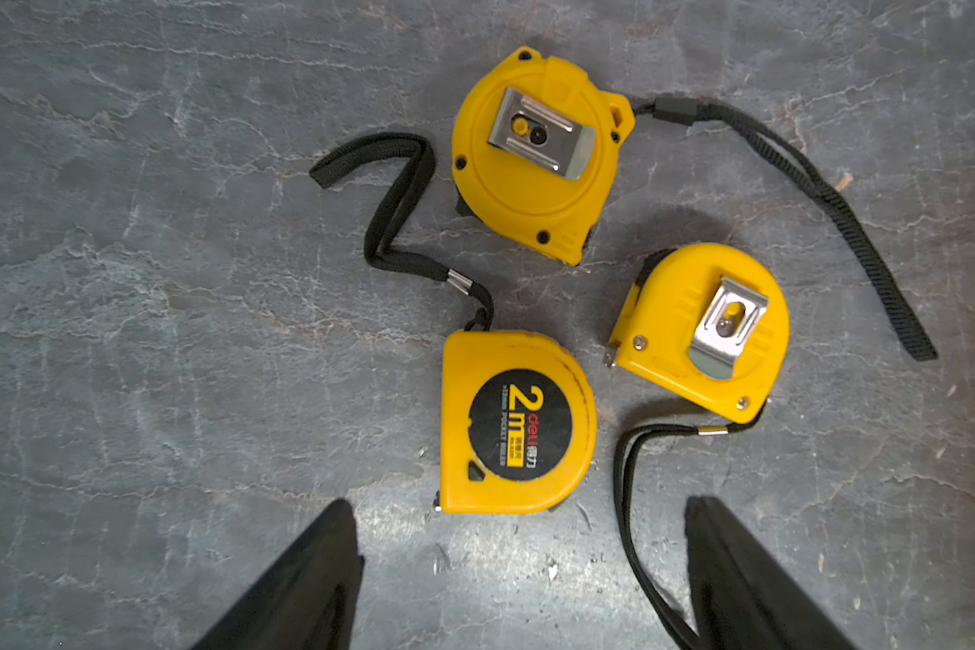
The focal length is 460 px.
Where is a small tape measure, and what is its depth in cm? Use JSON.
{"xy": [543, 129], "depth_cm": 15.5}
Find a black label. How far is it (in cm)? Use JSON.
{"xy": [521, 422], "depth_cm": 15.7}
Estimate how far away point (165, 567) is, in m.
0.174
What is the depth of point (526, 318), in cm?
18.3
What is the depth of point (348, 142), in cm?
17.4
